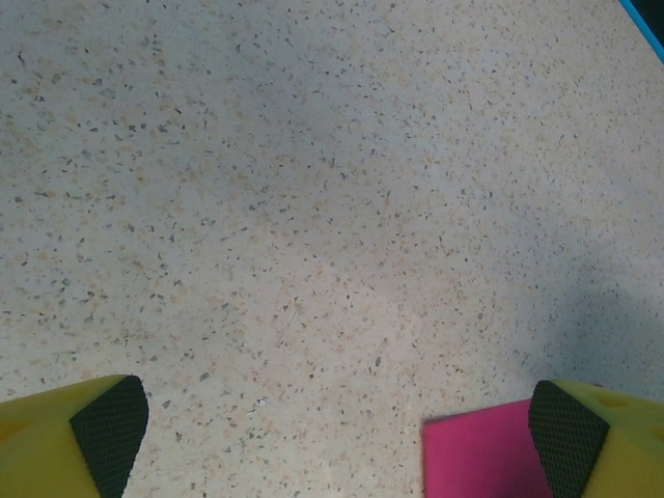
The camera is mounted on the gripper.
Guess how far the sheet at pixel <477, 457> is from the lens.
The estimated depth of the sheet at pixel <477, 457> from the camera is 10.2 in.
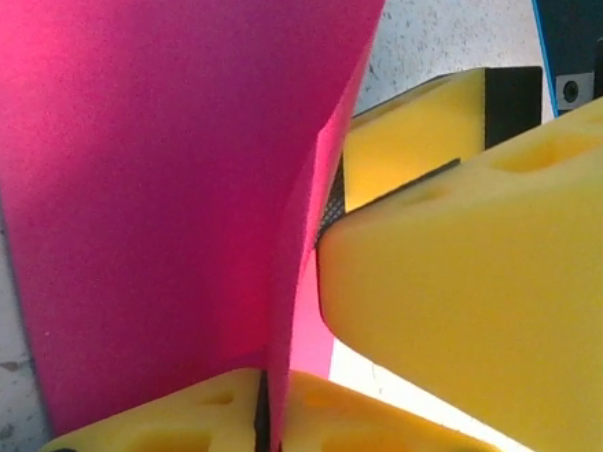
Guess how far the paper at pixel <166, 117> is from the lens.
The estimated depth of the paper at pixel <166, 117> from the camera is 4.0 in.
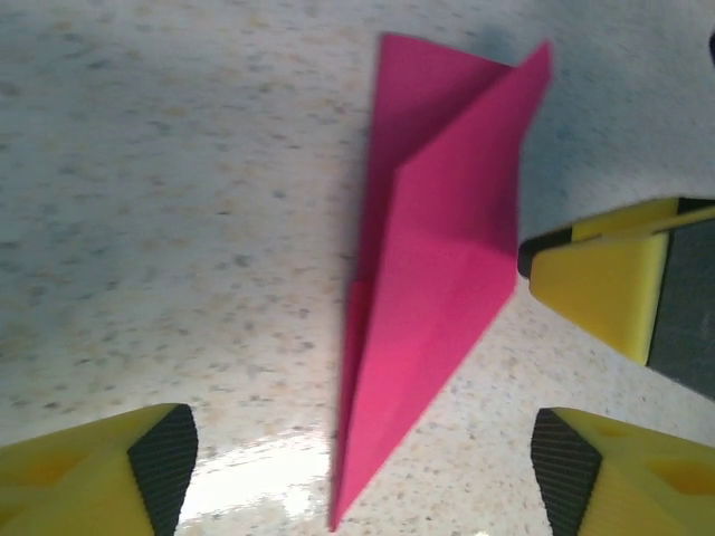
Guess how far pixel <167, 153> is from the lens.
The estimated depth of pixel <167, 153> from the camera is 5.0 in.
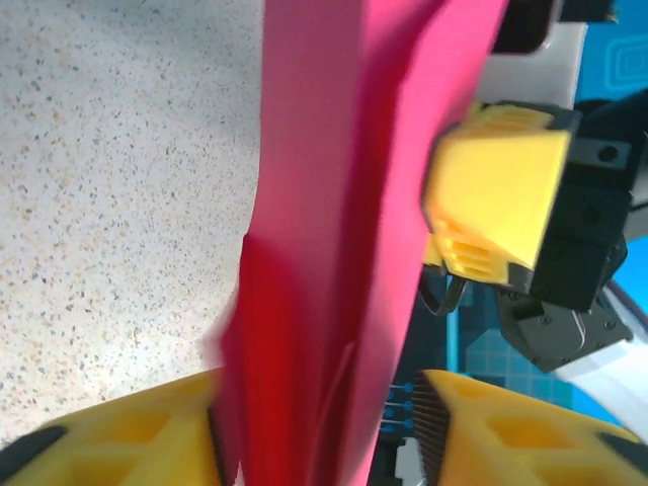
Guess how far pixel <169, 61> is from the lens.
The estimated depth of pixel <169, 61> from the camera is 11.4 in.
